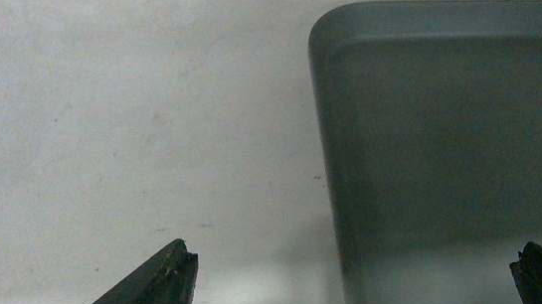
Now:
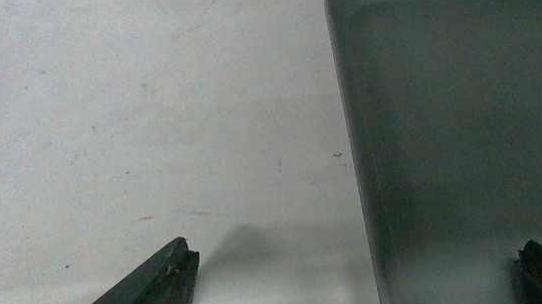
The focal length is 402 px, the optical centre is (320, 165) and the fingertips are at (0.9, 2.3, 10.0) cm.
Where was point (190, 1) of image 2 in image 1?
[194, 42]
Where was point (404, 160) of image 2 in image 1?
[372, 183]
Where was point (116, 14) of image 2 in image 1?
[131, 53]
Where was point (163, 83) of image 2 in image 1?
[172, 116]
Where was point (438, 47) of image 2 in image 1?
[407, 81]
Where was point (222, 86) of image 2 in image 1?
[221, 118]
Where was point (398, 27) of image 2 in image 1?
[372, 69]
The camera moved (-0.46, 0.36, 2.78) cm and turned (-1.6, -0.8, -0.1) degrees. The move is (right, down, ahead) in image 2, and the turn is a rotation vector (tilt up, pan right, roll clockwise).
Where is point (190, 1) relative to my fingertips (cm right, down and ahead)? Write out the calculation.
In image 1: (194, 42)
Lens distortion: small
Corrected for the turn = (194, 42) rotated by (1.6, 0.8, 0.1) degrees = (199, 30)
Disparity in y = 30 - 1 = 29 px
Pixels from centre = 30 - 165 = -135 px
Depth = (focal length * move down - pixels from centre * move ahead) / disparity = (402 * 0.36 - (-135) * 2.78) / 29 = (144.72 - (-375.3)) / 29 = 520.02 / 29 = 17.9 cm
Right of the camera = (x - centre x) * depth / focal length = (190 - 320) * 17.9 / 402 = -5.8 cm
Down from the camera = (y - centre y) * depth / focal length = (1 - 165) * 17.9 / 402 = -7.3 cm
From the fingertips = (right, down, depth) - fingertips = (-5.8, -7.3, 17.9) - (0.9, 2.3, 10.0) = (-6.7, -9.6, 7.9) cm
Between the fingers? no
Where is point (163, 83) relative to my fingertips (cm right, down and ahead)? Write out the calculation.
In image 1: (172, 116)
Lens distortion: small
Corrected for the turn = (172, 116) rotated by (1.6, 0.8, 0.1) degrees = (178, 105)
Disparity in y = 105 - 83 = 22 px
Pixels from centre = 105 - 165 = -60 px
Depth = (focal length * move down - pixels from centre * move ahead) / disparity = (402 * 0.36 - (-60) * 2.78) / 22 = (144.72 - (-166.8)) / 22 = 311.52 / 22 = 14.2 cm
Right of the camera = (x - centre x) * depth / focal length = (163 - 320) * 14.2 / 402 = -5.5 cm
Down from the camera = (y - centre y) * depth / focal length = (83 - 165) * 14.2 / 402 = -2.9 cm
From the fingertips = (right, down, depth) - fingertips = (-5.5, -2.9, 14.2) - (0.9, 2.3, 10.0) = (-6.4, -5.2, 4.2) cm
Between the fingers? no
